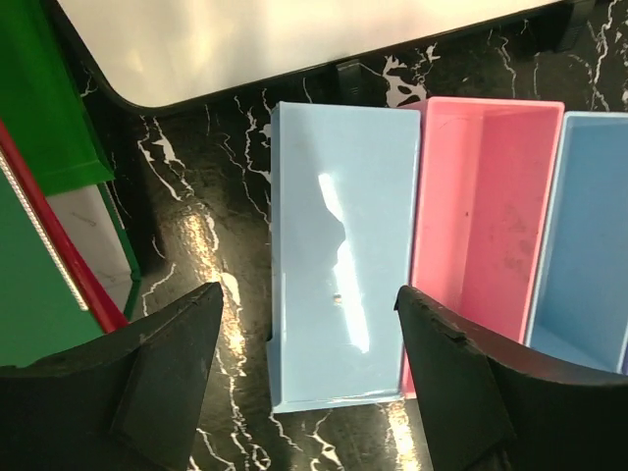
**Find which of the spot at (x=243, y=75) and the spot at (x=119, y=392) lies farther from the camera.**
The spot at (x=243, y=75)

**The spot at (x=282, y=377): more than 28cm from the lens or not?**
No

**Which is the far one, the spot at (x=341, y=369) or the spot at (x=44, y=240)?**
The spot at (x=341, y=369)

**Using depth, how far is the spot at (x=243, y=75) from the spot at (x=412, y=177)?**
10.8cm

